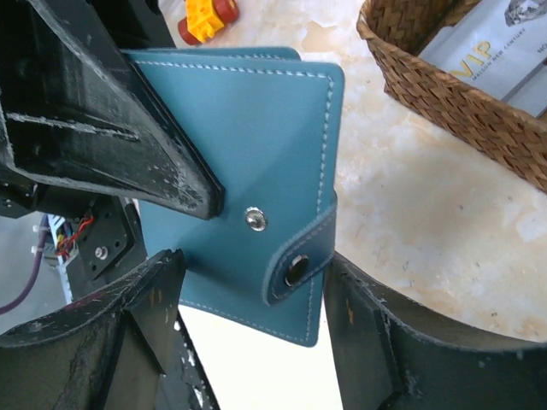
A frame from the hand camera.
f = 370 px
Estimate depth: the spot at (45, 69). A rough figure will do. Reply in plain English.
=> Somewhere near 128 mm.
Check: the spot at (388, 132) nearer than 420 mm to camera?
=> yes
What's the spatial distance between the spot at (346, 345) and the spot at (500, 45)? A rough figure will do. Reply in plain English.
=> Around 216 mm, point to point.
